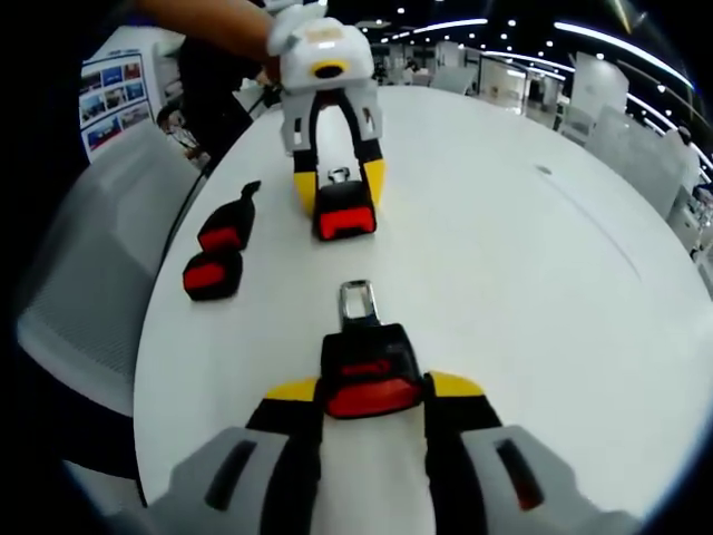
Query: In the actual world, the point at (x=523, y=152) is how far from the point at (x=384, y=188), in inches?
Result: Roughly 14.2 inches in a straight line.
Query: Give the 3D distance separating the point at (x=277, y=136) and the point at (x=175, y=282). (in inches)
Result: Around 18.2 inches.
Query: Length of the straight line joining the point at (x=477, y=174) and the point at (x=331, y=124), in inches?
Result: It's about 15.9 inches.
